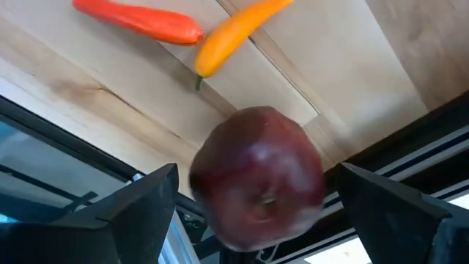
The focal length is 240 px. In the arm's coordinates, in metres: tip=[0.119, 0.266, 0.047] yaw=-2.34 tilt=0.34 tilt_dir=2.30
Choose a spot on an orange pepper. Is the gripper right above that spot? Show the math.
Orange pepper: pixel (234, 33)
Going straight down, the gripper lands at: (262, 173)
Gap right in the image ≈ -0.014 m
Gap up in the image ≈ 0.048 m
Image right, in the arm's axes = (cos(yaw), sin(yaw)) = (cos(-2.34), sin(-2.34)) = (-0.696, -0.718)
Image up, in the arm's axes = (-sin(yaw), cos(yaw)) = (0.718, -0.696)
Move = gap right × image right + gap up × image up = -0.014 × (-0.696, -0.718) + 0.048 × (0.718, -0.696) = (0.044, -0.023) m
Goal = tip + move = (0.119, 0.266) + (0.044, -0.023) = (0.163, 0.243) m
Distance to move = √(0.044² + (-0.023)²) = 0.050 m
Lined up (within 0.02 m)? 0.050 ≥ 0.02, so no
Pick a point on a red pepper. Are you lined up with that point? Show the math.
Red pepper: pixel (140, 23)
Going straight down, the gripper lands at: (262, 173)
Gap right in the image ≈ -0.059 m
Gap up in the image ≈ 0.052 m
Image right, in the arm's axes = (cos(yaw), sin(yaw)) = (cos(-2.34), sin(-2.34)) = (-0.696, -0.718)
Image up, in the arm's axes = (-sin(yaw), cos(yaw)) = (0.718, -0.696)
Move = gap right × image right + gap up × image up = -0.059 × (-0.696, -0.718) + 0.052 × (0.718, -0.696) = (0.078, 0.006) m
Goal = tip + move = (0.119, 0.266) + (0.078, 0.006) = (0.197, 0.272) m
Distance to move = √(0.078² + 0.006²) = 0.078 m
Lined up (within 0.02 m)? 0.078 ≥ 0.02, so no
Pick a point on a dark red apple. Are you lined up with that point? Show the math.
Dark red apple: pixel (256, 161)
Going straight down, the gripper lands at: (262, 173)
Gap right in the image ≈ -0.003 m
Gap up in the image ≈ 0.013 m
Image right, in the arm's axes = (cos(yaw), sin(yaw)) = (cos(-2.34), sin(-2.34)) = (-0.696, -0.718)
Image up, in the arm's axes = (-sin(yaw), cos(yaw)) = (0.718, -0.696)
Move = gap right × image right + gap up × image up = -0.003 × (-0.696, -0.718) + 0.013 × (0.718, -0.696) = (0.011, -0.007) m
Goal = tip + move = (0.119, 0.266) + (0.011, -0.007) = (0.130, 0.259) m
Distance to move = √(0.011² + (-0.007)²) = 0.013 m
Lined up (within 0.02 m)? 0.013 < 0.02, so yes
